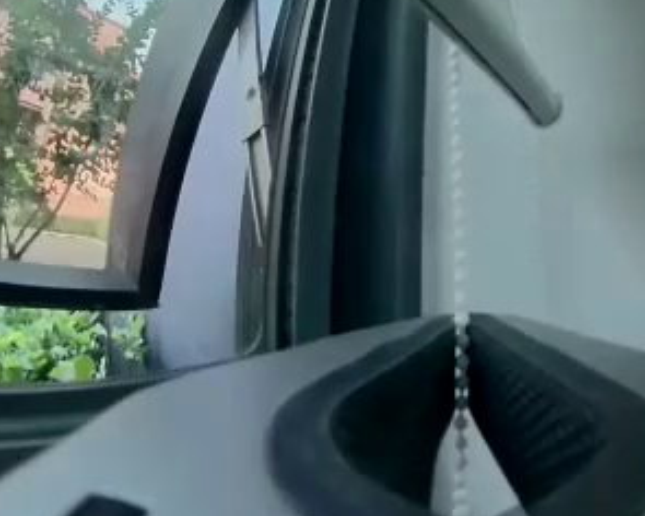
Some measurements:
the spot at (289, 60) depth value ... 8.9 inches
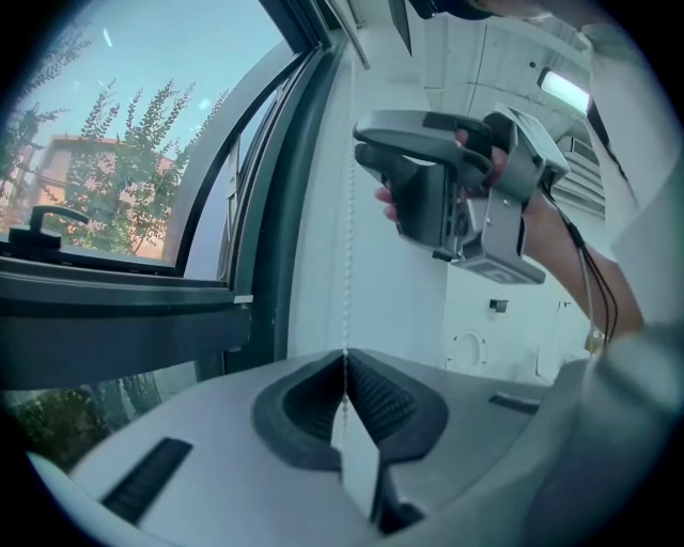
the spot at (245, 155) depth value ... 10.6 inches
